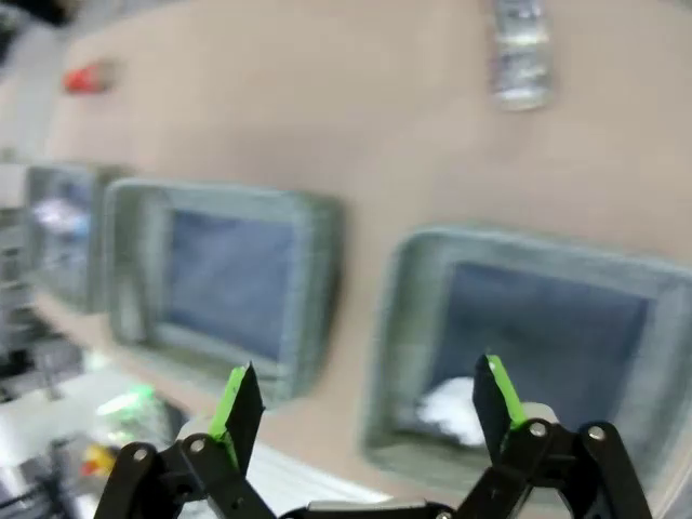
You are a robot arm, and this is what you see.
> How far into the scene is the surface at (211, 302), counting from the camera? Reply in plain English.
About 47.6cm.
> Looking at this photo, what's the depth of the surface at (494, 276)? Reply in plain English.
Looks like 34.2cm.
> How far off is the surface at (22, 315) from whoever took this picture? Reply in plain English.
That's 144.2cm.
